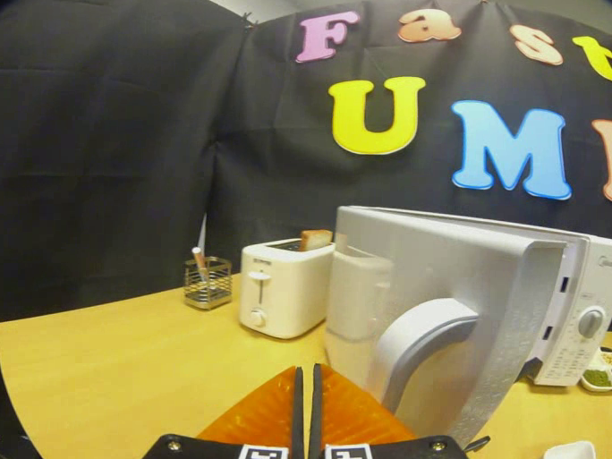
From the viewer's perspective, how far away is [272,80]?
3.315 feet

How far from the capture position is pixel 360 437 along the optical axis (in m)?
0.072

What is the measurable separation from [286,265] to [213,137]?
853 millimetres

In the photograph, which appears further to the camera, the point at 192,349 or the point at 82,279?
the point at 82,279

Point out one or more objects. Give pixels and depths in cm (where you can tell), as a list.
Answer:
- wire basket [207,283]
- wooden table [107,367]: 28.6 cm
- white microwave [582,277]
- curved handle [416,344]
- white toaster [282,286]: 41.8 cm

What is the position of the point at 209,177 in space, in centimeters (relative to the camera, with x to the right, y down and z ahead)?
(-36.1, -22.9, 105.2)

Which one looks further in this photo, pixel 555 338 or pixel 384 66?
pixel 384 66

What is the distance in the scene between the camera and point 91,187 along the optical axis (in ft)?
2.357

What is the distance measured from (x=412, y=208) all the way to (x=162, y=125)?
0.874 meters

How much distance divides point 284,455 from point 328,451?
13 millimetres

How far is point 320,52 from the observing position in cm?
93.4

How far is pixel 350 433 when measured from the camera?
7.5cm

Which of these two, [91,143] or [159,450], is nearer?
[159,450]

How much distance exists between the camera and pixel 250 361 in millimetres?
359

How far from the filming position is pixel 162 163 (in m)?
0.902

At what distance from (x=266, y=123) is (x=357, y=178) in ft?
1.400

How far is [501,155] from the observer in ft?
2.099

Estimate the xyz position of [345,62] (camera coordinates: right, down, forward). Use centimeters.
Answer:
(13.6, -69.2, 88.4)
